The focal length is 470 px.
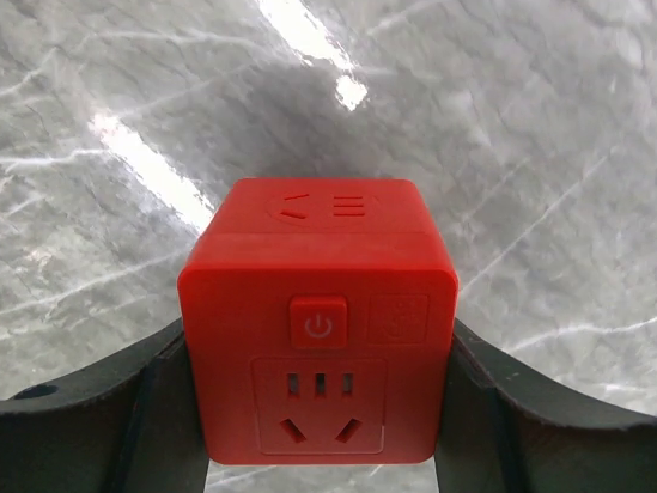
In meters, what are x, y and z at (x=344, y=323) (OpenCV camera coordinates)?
(0.003, 0.016, 0.099)

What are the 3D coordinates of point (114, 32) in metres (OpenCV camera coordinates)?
(-0.069, -0.069, 0.153)

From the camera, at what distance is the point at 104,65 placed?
0.511 ft

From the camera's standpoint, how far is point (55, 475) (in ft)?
0.201

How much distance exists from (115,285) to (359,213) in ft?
0.352

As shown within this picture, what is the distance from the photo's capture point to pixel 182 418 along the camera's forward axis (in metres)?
0.105

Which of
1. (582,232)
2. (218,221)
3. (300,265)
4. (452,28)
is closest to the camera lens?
(300,265)

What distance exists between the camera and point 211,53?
0.156 metres

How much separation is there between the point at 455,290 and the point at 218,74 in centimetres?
11.0

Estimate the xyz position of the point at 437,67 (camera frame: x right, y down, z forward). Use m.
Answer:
(0.038, -0.062, 0.162)

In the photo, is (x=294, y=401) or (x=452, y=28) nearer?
(x=294, y=401)

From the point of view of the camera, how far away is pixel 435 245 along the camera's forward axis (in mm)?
106

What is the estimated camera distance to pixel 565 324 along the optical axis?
0.647 feet

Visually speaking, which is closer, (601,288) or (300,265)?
(300,265)

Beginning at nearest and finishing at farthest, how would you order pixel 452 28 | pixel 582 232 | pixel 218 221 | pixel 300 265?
pixel 300 265 < pixel 218 221 < pixel 452 28 < pixel 582 232

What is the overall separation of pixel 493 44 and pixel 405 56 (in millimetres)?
32

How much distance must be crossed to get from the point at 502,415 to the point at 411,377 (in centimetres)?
3.9

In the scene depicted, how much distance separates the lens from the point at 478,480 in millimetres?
81

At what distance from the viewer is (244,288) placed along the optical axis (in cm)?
9.8

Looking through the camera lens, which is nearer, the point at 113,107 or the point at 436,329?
the point at 436,329

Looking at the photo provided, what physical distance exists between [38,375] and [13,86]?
10.9 centimetres

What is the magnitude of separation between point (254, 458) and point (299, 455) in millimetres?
12

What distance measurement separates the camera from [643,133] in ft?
0.569
